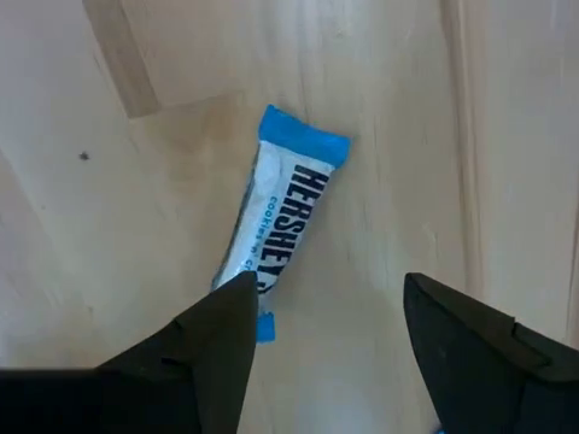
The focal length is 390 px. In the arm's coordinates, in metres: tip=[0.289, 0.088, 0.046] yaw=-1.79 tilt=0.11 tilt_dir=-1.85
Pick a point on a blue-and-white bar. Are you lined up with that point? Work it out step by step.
Blue-and-white bar: pixel (278, 235)
Where the gripper would land: (307, 221)
Error right in the image ≈ -0.014 m
Error up in the image ≈ 0.002 m
Image right, in the arm's axes = (cos(yaw), sin(yaw)) = (cos(-1.79), sin(-1.79)) = (-0.217, -0.976)
Image up, in the arm's axes = (-sin(yaw), cos(yaw)) = (0.976, -0.217)
Move = error right × image right + error up × image up = -0.014 × (-0.217, -0.976) + 0.002 × (0.976, -0.217) = (0.005, 0.013) m
Target = tip + move = (0.289, 0.088) + (0.005, 0.013) = (0.294, 0.101) m
Distance to move = √(0.005² + 0.013²) = 0.014 m
Lined up (within 0.02 m)? 0.014 < 0.02, so yes
